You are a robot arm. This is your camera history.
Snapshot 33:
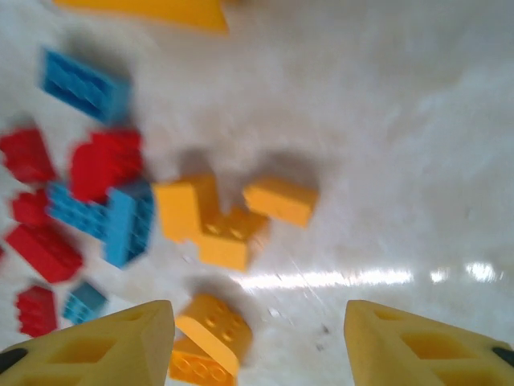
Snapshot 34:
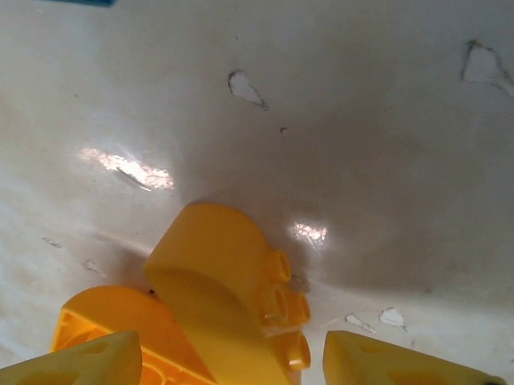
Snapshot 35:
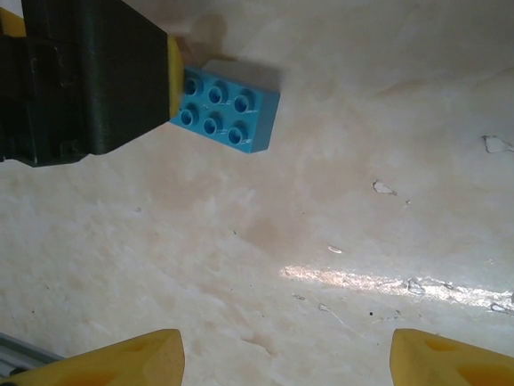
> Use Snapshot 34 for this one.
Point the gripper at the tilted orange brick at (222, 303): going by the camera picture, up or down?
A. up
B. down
A. up
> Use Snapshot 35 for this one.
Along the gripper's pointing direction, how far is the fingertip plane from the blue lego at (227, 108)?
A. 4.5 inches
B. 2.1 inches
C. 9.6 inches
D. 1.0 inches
A. 4.5 inches
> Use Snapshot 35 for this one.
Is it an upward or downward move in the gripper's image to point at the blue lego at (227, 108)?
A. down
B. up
B. up
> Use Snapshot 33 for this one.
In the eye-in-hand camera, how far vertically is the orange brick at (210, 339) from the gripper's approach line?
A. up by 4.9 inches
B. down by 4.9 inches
B. down by 4.9 inches
